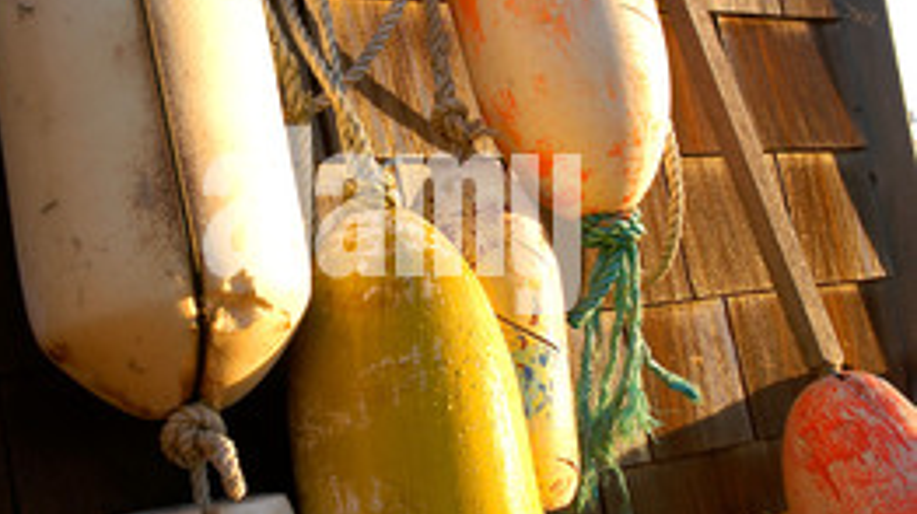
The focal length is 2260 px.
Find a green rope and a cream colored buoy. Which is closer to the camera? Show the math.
Green rope: at (614, 354), depth: about 152.7 cm
Cream colored buoy: at (141, 148), depth: about 123.3 cm
Compare the depths: 123.3 < 152.7
Answer: cream colored buoy
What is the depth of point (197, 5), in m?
1.27
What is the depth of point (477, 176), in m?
1.45
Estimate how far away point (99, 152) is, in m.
1.23
